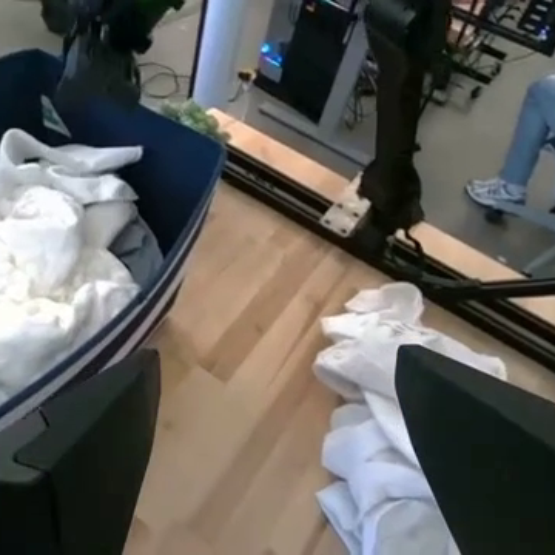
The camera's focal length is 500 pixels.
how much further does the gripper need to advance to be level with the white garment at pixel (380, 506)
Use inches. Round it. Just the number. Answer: 11
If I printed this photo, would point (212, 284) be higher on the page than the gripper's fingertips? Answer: yes
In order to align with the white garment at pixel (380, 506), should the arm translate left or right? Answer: right
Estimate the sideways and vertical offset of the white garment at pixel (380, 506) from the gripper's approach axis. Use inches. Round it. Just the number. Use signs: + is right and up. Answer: (5, -12)
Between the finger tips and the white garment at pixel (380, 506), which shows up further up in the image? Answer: the finger tips
